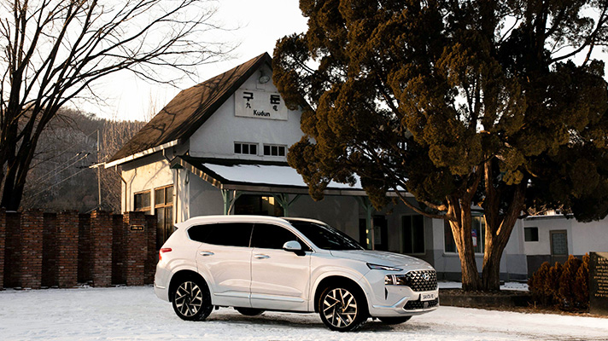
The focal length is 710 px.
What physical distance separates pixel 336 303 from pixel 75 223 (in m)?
12.7

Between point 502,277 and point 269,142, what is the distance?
10.4 metres

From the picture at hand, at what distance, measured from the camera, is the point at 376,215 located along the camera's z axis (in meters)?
28.9

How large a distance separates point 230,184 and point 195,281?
923cm

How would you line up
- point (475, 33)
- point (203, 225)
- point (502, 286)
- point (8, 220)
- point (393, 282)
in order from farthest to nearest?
point (502, 286), point (8, 220), point (475, 33), point (203, 225), point (393, 282)

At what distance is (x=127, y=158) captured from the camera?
88.3 ft

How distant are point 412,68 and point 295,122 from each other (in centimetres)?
1163

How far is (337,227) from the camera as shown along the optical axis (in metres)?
26.0

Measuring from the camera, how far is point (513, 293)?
54.7 feet

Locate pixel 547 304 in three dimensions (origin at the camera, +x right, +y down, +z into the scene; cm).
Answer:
(545, 301, 1587)

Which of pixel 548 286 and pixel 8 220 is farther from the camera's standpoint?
pixel 8 220

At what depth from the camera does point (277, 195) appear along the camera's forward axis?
890 inches

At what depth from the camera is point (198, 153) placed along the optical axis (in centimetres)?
2467

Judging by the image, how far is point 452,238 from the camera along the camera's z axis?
89.8 ft

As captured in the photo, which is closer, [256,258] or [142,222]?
[256,258]

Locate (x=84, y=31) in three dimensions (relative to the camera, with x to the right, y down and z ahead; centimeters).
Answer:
(-815, -516, 2639)

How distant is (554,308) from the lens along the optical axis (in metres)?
15.3

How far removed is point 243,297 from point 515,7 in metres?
9.56

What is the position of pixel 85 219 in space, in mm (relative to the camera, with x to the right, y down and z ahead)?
(-6668, 1501, 21688)

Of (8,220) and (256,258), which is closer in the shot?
(256,258)

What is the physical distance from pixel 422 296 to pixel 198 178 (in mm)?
14138

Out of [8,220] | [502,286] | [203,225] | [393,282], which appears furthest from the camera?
[502,286]

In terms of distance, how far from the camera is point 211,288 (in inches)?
458
